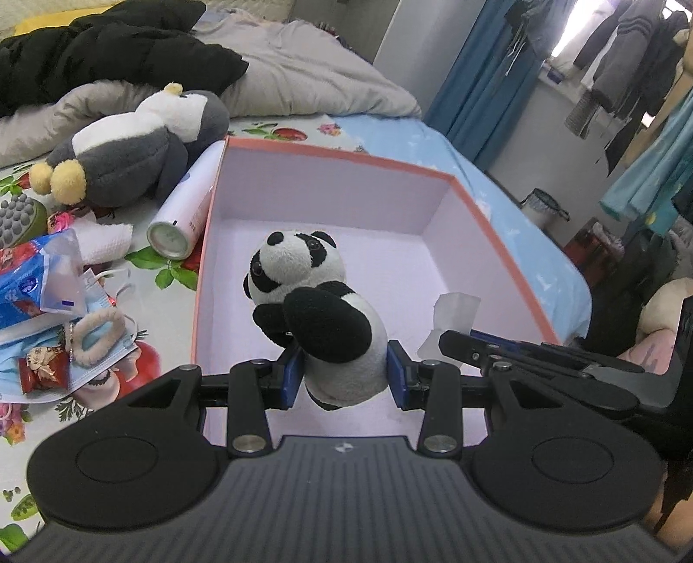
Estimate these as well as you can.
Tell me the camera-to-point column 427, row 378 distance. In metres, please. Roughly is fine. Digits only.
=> 0.1
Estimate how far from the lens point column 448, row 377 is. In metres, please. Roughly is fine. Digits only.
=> 0.1
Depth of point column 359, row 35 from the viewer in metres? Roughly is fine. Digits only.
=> 1.7
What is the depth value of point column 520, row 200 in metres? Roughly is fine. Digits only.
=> 2.1
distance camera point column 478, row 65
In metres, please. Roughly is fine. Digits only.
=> 1.9
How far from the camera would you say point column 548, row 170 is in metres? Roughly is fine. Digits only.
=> 1.9
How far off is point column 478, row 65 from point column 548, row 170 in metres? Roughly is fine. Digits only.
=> 0.9
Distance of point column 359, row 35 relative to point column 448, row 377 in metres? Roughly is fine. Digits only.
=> 2.2
